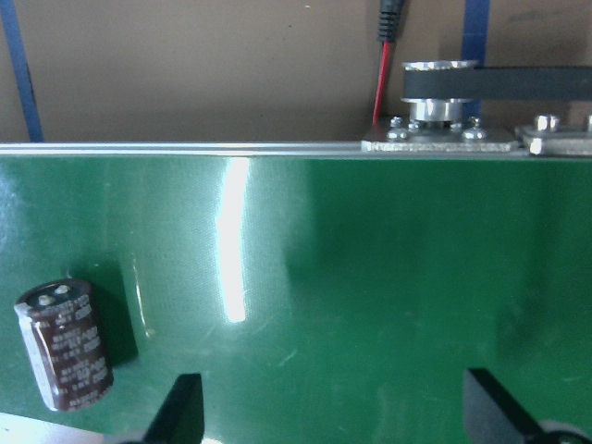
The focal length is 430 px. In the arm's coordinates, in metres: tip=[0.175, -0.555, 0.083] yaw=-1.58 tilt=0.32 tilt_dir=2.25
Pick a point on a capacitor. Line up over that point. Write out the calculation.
Capacitor: at (58, 321)
Going straight down, the gripper lands at: (336, 357)
Error right in the picture: about -0.112 m
Error up in the picture: about 0.014 m
Picture right, in the arm's axes = (cos(yaw), sin(yaw)) = (cos(-1.58), sin(-1.58)) = (-0.009, -1.000)
Picture up, in the arm's axes = (-sin(yaw), cos(yaw)) = (1.000, -0.009)
Move = error right * picture right + error up * picture up = -0.112 * (-0.009, -1.000) + 0.014 * (1.000, -0.009) = (0.015, 0.112) m
Target = tip + move = (0.175, -0.555) + (0.015, 0.112) = (0.190, -0.443) m
Length of the move = sqrt(0.015^2 + 0.112^2) = 0.113 m
Already lined up (within 0.02 m)? 0.113 >= 0.02, so no
